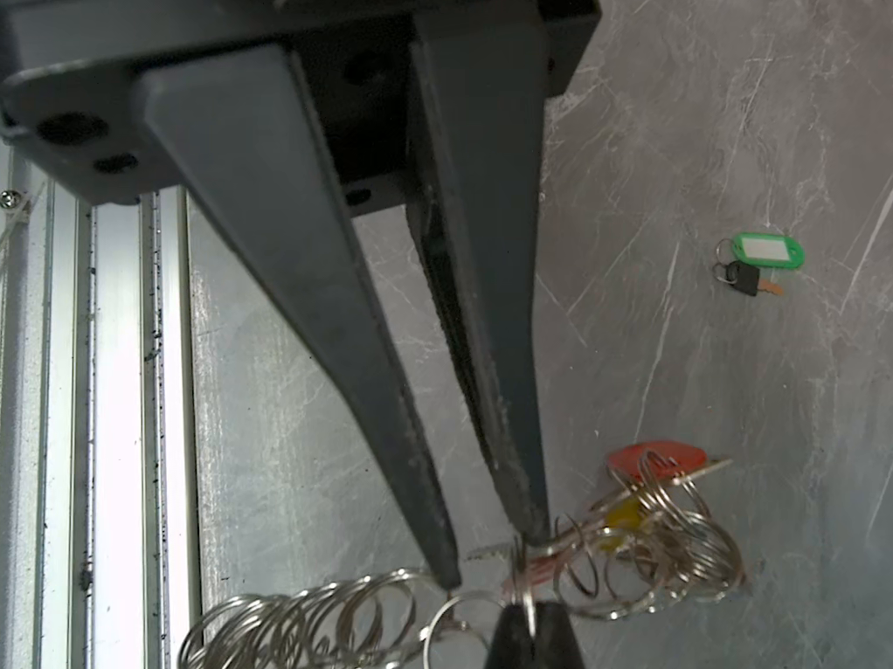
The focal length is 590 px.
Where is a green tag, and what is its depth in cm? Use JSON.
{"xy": [765, 250], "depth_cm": 37.9}
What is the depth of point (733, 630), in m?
0.31
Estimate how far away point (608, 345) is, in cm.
34.2
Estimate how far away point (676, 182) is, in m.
0.38
